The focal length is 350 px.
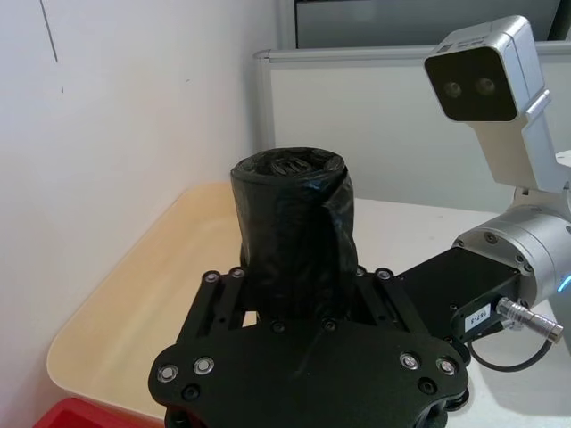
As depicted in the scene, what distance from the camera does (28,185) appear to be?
311mm

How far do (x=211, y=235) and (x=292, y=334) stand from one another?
48.9 cm

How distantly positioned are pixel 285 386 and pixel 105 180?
0.375m

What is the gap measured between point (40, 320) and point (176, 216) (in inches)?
9.65

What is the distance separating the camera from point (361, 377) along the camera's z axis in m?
0.105

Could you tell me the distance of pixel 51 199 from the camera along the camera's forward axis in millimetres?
336

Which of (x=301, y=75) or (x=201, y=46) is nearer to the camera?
(x=201, y=46)

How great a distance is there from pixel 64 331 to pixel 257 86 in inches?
26.33

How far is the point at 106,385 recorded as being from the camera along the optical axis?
394 mm

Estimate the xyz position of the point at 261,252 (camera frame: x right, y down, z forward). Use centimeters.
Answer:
(-0.9, 1.5, 13.9)

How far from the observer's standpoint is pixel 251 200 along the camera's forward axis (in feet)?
0.424

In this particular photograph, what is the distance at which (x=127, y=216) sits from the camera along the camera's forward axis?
1.471 feet

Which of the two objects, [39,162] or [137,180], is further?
[137,180]

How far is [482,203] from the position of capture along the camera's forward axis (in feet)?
2.847

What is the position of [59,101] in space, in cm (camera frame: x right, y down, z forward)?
(-21.5, -10.9, 33.2)

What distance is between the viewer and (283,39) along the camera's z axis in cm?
101.7

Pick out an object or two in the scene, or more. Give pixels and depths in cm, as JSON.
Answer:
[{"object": "roll", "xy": [290, 223], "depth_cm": 12.8}]

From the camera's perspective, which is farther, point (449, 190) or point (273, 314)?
point (449, 190)
